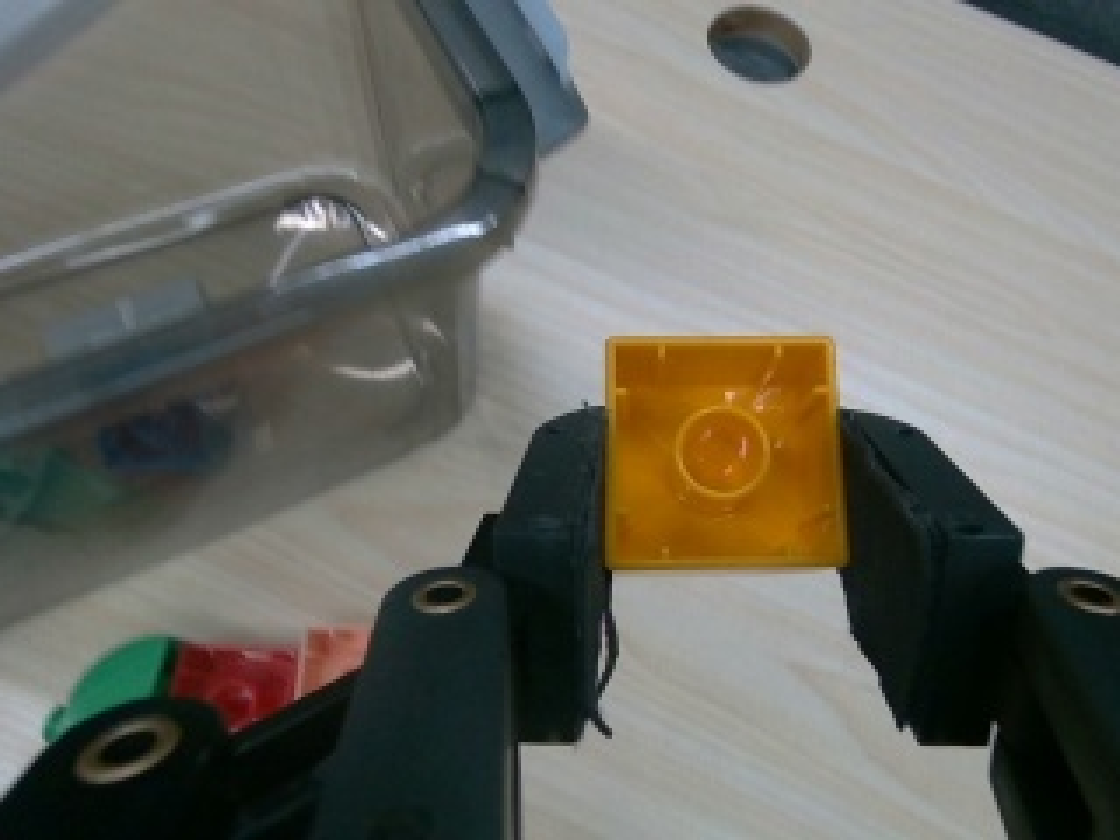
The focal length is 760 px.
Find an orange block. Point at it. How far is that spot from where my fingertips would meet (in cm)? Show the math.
Where the fingertips would meet: pixel (717, 463), depth: about 11.2 cm
Orange block: pixel (722, 404), depth: about 11.1 cm
Forward = object depth - fingertip depth = 11.1 - 11.2 = -0.1 cm
Right of the fingertips: about 0.1 cm
Down from the fingertips: about -0.9 cm
Distance = sqrt(forward^2 + right^2 + down^2) = sqrt((-0.1)^2 + 0.1^2 + (-0.9)^2) = 0.9 cm
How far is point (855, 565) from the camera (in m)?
0.093
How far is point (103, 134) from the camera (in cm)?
29.1
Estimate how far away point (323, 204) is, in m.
0.291
